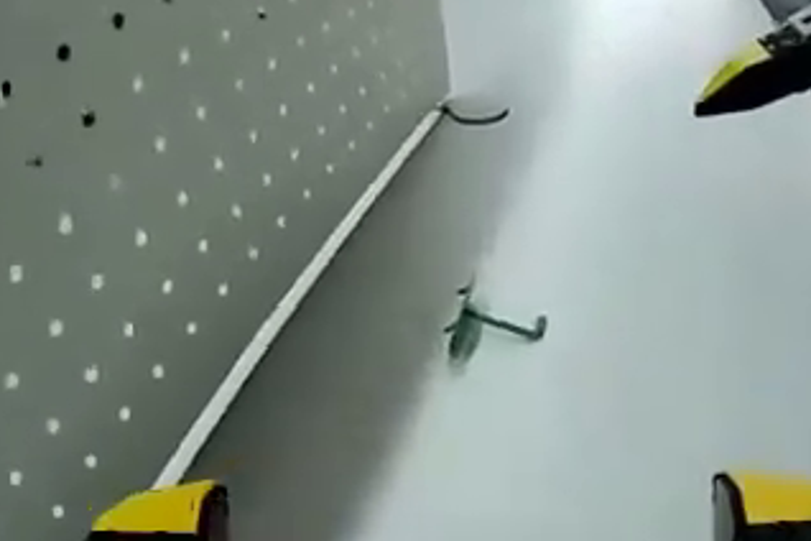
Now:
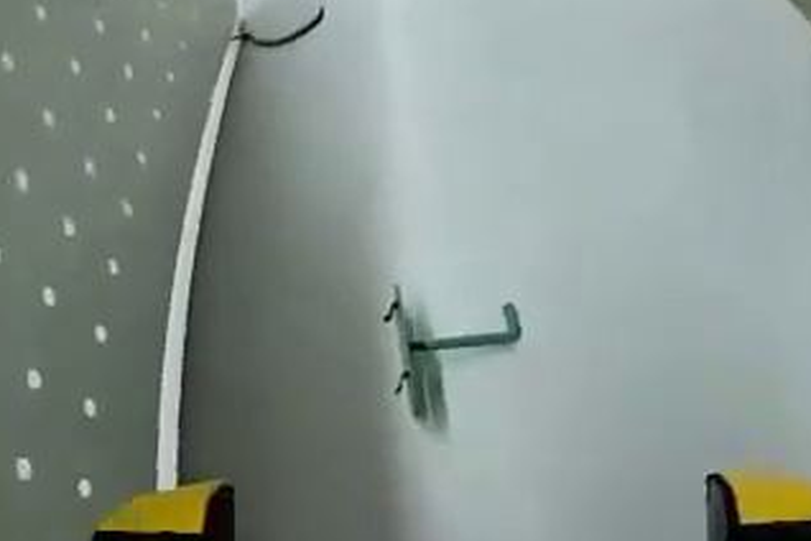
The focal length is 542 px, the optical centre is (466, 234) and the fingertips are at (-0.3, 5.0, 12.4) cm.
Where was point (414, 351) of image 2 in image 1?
[466, 315]
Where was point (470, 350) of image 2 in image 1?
[504, 332]
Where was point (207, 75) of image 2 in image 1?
[403, 124]
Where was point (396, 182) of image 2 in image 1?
[508, 228]
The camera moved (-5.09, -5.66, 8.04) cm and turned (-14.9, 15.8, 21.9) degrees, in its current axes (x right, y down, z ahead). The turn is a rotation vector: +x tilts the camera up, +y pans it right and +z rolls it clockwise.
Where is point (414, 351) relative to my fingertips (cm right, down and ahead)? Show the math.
In image 1: (466, 315)
Lens distortion: small
With the camera's turn undone = (466, 315) rotated by (14.9, -15.8, -21.9) degrees = (320, 199)
Shift in y = 199 - 351 = -152 px
Pixels from centre = 199 - 234 = -35 px
Depth = (focal length · move down - pixels from centre · move ahead) / shift = (542 · (-5.66) - (-35) · 8.04) / (-152) = (-3067.72 - (-281.4)) / (-152) = -2786.32 / (-152) = 18.3 cm
Right of the camera = (x - centre x) · depth / focal length = (414 - 466) · 18.3 / 542 = -1.8 cm
Down from the camera = (y - centre y) · depth / focal length = (351 - 234) · 18.3 / 542 = 4.0 cm
Offset = (right, down, depth) - fingertips = (-1.8, 4.0, 18.3) - (-0.3, 5.0, 12.4) = (-1.5, -1.0, 5.9) cm
If I closed now, would that point be between the fingertips? no
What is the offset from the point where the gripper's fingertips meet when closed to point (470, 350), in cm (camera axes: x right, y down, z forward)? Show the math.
In image 1: (504, 332)
Lens distortion: small
With the camera's turn undone = (504, 332) rotated by (14.9, -15.8, -21.9) degrees = (363, 200)
Shift in y = 200 - 350 = -150 px
Pixels from centre = 200 - 234 = -34 px
Depth = (focal length · move down - pixels from centre · move ahead) / shift = (542 · (-5.66) - (-34) · 8.04) / (-150) = (-3067.72 - (-273.36)) / (-150) = -2794.36 / (-150) = 18.6 cm
Right of the camera = (x - centre x) · depth / focal length = (470 - 466) · 18.6 / 542 = 0.1 cm
Down from the camera = (y - centre y) · depth / focal length = (350 - 234) · 18.6 / 542 = 4.0 cm
Offset = (right, down, depth) - fingertips = (0.1, 4.0, 18.6) - (-0.3, 5.0, 12.4) = (0.4, -1.0, 6.2) cm
If I closed now, would that point be between the fingertips? no
